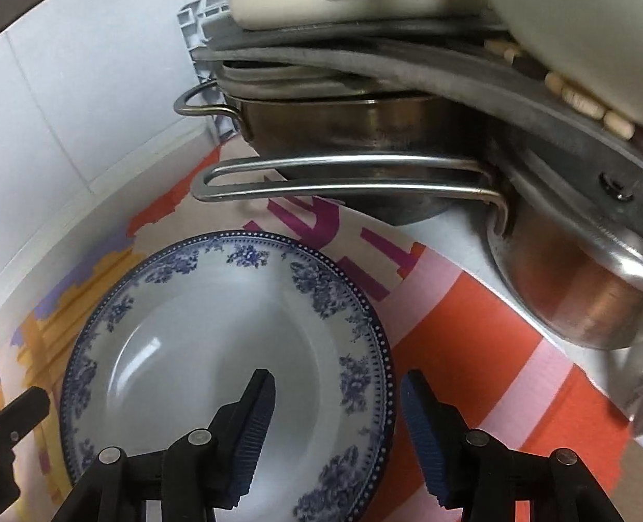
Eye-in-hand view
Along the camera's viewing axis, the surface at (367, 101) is 0.131 m out.
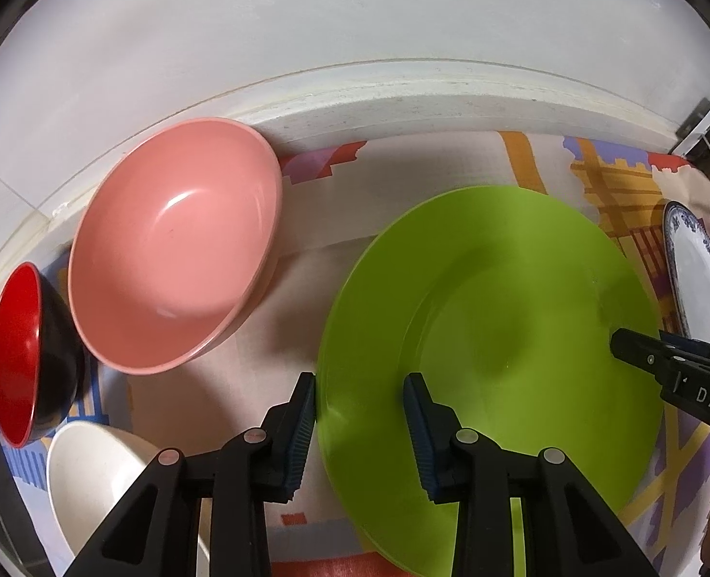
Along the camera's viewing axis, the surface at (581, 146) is 0.177 m out.
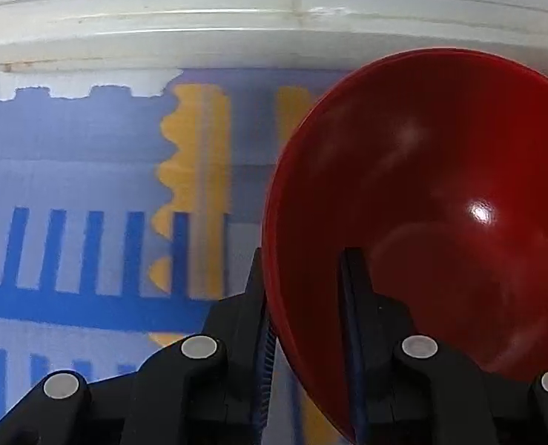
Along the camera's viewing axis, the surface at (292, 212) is 0.114 m out.
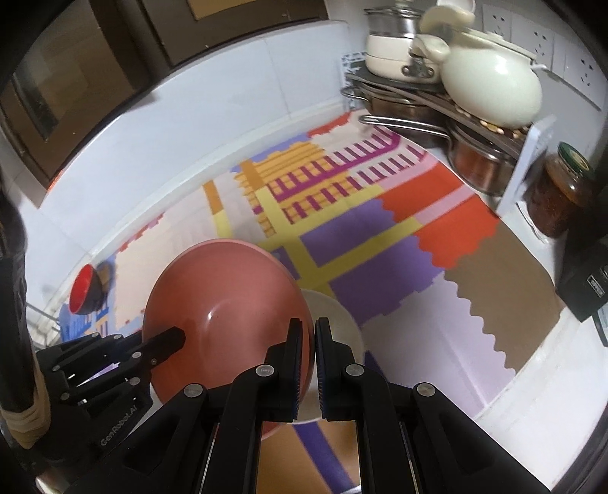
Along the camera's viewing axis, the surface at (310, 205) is 0.345 m out.
